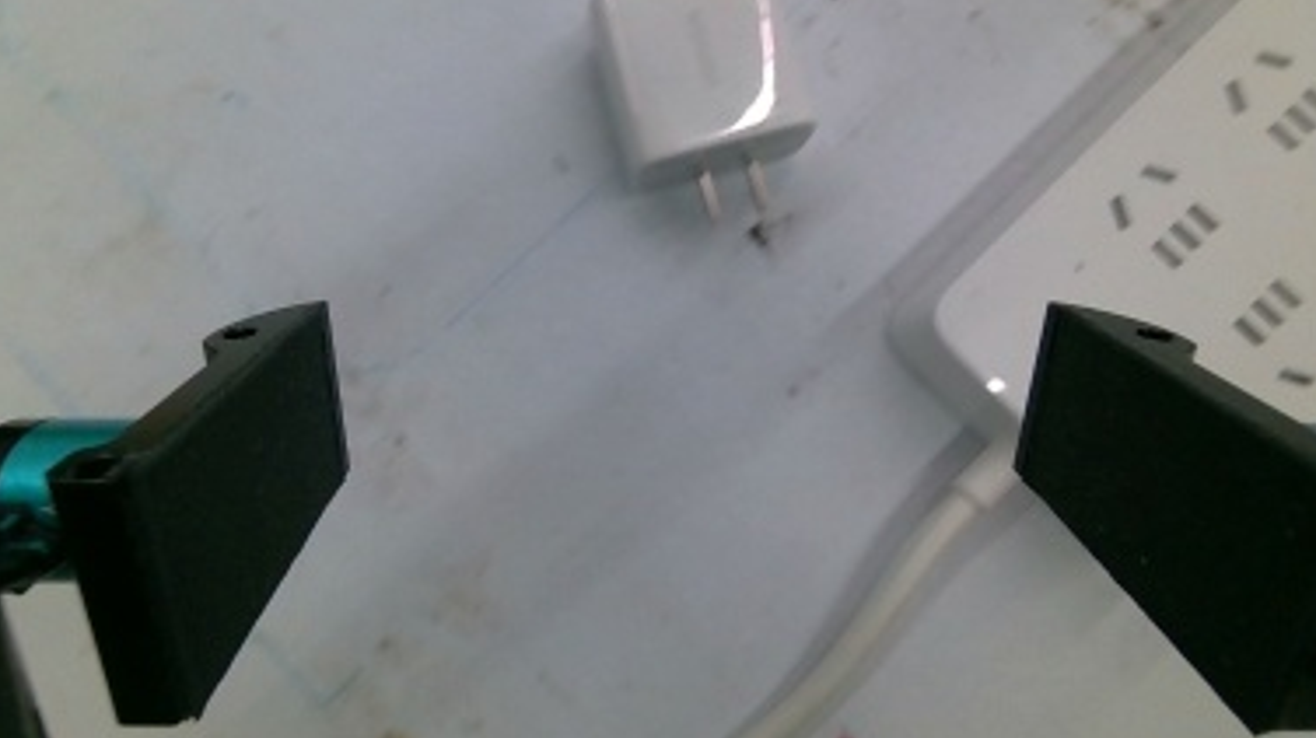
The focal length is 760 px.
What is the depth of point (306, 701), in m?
0.19
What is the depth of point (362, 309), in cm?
20.7
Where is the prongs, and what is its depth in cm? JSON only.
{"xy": [754, 187], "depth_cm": 21.0}
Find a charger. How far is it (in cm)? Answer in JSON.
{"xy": [705, 68], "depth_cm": 18.9}
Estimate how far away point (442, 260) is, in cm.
20.9
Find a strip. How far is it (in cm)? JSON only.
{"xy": [1202, 236], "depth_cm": 17.8}
